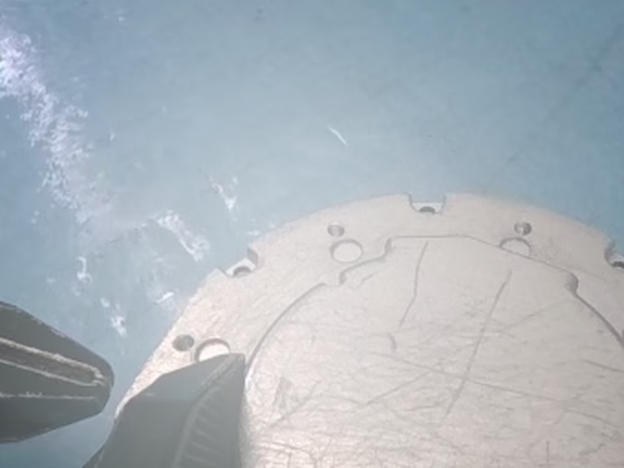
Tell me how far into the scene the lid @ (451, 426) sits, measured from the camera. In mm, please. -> Around 90 mm.
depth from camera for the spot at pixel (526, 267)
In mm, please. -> Around 107 mm.
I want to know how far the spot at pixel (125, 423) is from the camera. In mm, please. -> Around 81 mm.
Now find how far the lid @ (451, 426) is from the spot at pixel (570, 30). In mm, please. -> Around 162 mm.
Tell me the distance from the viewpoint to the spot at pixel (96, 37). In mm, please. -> Around 245 mm.
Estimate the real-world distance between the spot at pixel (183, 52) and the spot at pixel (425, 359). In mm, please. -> Around 164 mm.
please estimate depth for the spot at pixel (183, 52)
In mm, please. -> Around 234 mm.
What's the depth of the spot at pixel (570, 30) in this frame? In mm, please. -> Around 215 mm.
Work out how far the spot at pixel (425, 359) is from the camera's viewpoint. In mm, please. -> Around 98 mm.
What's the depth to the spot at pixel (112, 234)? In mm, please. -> Around 190 mm.
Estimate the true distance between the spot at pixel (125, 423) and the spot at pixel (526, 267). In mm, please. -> Around 61 mm.
